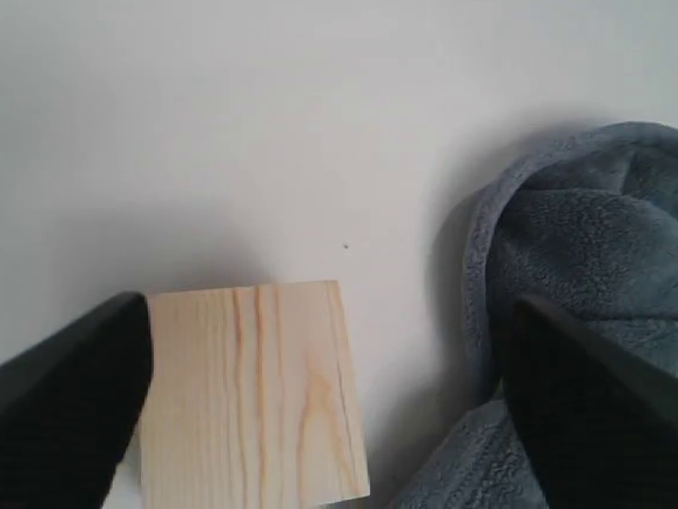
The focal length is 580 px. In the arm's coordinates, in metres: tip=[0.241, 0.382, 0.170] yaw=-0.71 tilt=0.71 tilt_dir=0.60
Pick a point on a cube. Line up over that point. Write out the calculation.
Cube: pixel (250, 392)
Spot straight below the gripper: (260, 378)
Error right in the image ≈ -0.003 m
Error up in the image ≈ -0.005 m
Image right, in the arm's axes = (cos(yaw), sin(yaw)) = (cos(-0.71), sin(-0.71)) = (0.758, -0.652)
Image up, in the arm's axes = (-sin(yaw), cos(yaw)) = (0.652, 0.758)
Move = error right × image right + error up × image up = -0.003 × (0.758, -0.652) + (-0.005) × (0.652, 0.758) = (-0.006, -0.002) m
Target = tip + move = (0.241, 0.382) + (-0.006, -0.002) = (0.235, 0.380) m
Length of the move = √((-0.006)² + (-0.002)²) = 0.006 m
Already lined up (within 0.02 m)? 0.006 < 0.02, so yes
